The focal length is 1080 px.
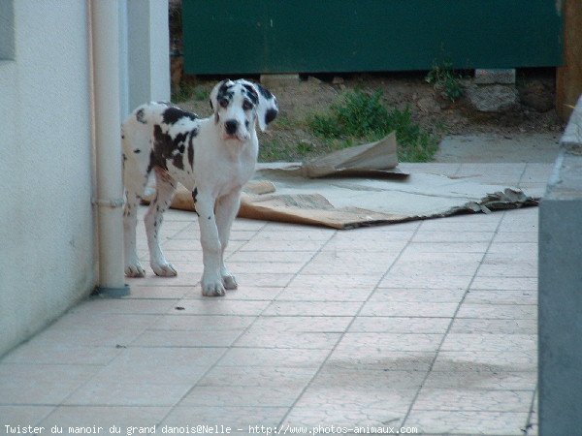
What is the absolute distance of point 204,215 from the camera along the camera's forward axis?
6.43 meters

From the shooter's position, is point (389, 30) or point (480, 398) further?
point (389, 30)

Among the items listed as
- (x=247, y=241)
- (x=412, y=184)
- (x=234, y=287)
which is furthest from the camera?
(x=412, y=184)

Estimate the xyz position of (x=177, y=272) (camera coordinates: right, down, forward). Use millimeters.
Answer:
(-752, 364, 7160)

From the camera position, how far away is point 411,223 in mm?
8695

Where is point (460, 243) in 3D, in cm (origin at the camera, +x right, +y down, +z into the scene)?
(124, 19, 791)

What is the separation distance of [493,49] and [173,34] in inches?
184

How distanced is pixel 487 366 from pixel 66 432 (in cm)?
198

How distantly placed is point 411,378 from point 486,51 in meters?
10.4

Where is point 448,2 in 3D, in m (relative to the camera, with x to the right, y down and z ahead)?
(2.12, -2.91, 14.51)

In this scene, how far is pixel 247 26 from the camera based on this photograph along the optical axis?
14.8m

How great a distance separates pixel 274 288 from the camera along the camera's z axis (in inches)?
265

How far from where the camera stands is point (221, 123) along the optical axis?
6242mm

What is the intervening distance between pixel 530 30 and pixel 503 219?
649 centimetres

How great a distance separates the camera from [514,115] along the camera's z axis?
48.5ft

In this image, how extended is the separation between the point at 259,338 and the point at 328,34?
9.63 m

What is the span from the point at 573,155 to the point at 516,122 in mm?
10181

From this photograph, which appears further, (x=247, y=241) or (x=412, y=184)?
(x=412, y=184)

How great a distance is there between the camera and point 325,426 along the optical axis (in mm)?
4301

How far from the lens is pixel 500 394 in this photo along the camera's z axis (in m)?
4.65

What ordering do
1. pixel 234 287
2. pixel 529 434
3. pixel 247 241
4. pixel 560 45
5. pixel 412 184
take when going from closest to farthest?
pixel 529 434, pixel 234 287, pixel 247 241, pixel 412 184, pixel 560 45

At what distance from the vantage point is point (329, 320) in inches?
235

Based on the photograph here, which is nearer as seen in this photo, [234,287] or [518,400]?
[518,400]
